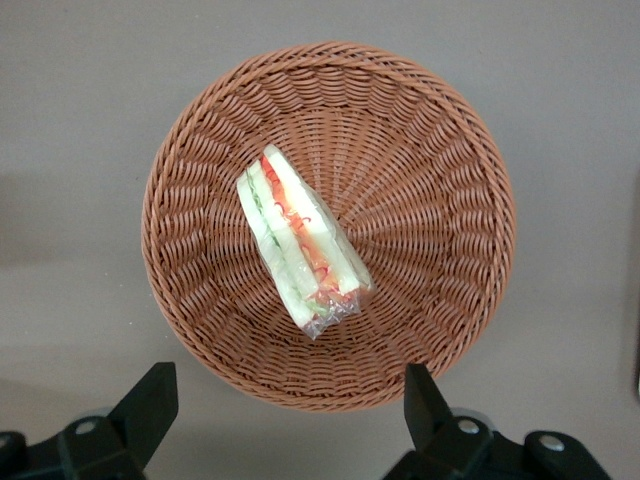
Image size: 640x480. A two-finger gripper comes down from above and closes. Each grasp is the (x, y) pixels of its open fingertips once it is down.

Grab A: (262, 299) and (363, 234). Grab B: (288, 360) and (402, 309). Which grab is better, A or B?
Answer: A

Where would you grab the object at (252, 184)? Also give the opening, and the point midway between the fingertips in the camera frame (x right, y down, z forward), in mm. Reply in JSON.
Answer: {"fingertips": [[256, 288], [355, 224]], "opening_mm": 80, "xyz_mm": [-12, 8, 259]}

